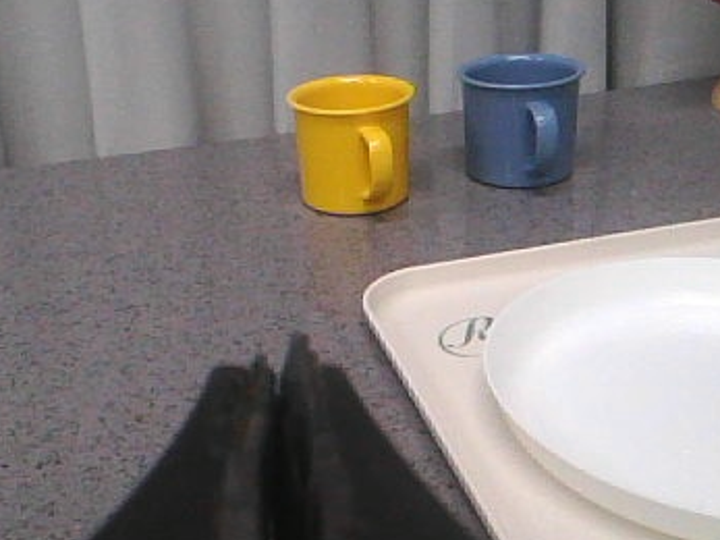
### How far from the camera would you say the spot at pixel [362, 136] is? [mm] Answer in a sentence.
That's 595 mm.

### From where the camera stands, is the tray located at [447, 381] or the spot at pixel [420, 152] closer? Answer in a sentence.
The tray located at [447, 381] is in front.

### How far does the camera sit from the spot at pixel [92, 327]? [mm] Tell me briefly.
Roughly 509 mm.

